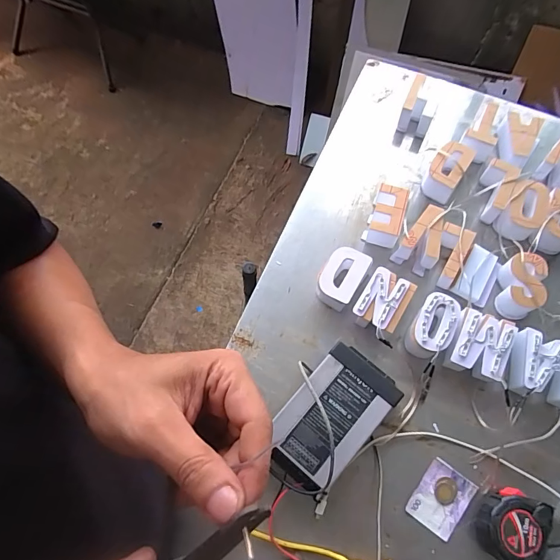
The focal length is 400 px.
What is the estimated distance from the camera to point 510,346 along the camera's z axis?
52.0 cm

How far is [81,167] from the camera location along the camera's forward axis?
5.769 feet

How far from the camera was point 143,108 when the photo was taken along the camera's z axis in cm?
187.7

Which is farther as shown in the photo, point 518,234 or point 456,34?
point 456,34

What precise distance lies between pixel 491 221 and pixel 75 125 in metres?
1.789

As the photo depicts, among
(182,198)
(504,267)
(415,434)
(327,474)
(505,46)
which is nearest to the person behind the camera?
(327,474)

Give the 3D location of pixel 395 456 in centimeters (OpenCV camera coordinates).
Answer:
(15.9, 24.2, 51.3)

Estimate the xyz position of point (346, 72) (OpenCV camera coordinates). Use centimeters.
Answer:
(24.1, -72.1, 146.7)

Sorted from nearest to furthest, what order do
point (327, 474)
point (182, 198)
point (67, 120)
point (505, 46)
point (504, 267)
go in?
point (327, 474) → point (504, 267) → point (505, 46) → point (182, 198) → point (67, 120)

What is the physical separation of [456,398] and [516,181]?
34.9 cm

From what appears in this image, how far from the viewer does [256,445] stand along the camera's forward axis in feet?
0.616

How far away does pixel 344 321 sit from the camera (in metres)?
0.593

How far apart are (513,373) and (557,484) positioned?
15.4 centimetres

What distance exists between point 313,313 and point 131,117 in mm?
1620

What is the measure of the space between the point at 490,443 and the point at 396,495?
148 millimetres

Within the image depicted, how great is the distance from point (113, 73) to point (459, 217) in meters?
1.857

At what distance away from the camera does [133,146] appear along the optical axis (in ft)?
5.822

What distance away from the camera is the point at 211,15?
68.73 inches

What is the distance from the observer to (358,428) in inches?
19.38

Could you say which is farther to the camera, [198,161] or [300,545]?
[198,161]

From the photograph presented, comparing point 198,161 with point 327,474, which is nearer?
point 327,474

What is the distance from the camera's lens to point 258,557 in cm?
47.2

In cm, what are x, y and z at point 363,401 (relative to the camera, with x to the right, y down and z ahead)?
(11.0, 16.0, 50.0)
